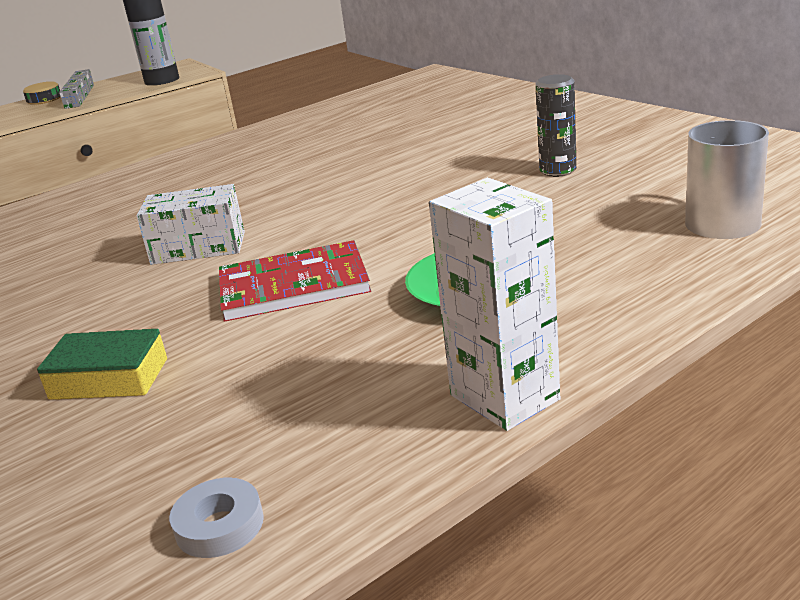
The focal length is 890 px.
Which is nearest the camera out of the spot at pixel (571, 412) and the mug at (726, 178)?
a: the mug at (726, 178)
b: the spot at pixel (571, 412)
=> b
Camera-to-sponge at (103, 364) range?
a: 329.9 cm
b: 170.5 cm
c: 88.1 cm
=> c
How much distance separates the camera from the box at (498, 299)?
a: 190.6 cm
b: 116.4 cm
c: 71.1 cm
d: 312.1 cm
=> c
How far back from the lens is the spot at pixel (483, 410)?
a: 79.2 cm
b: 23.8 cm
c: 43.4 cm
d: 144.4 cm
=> a
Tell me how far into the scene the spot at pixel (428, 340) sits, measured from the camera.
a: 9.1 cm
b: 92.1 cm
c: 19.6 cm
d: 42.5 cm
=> b
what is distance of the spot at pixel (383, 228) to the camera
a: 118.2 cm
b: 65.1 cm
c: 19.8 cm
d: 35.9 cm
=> a
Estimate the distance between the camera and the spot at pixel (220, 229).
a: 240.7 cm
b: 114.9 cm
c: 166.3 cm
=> b
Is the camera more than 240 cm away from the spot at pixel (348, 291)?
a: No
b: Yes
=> a
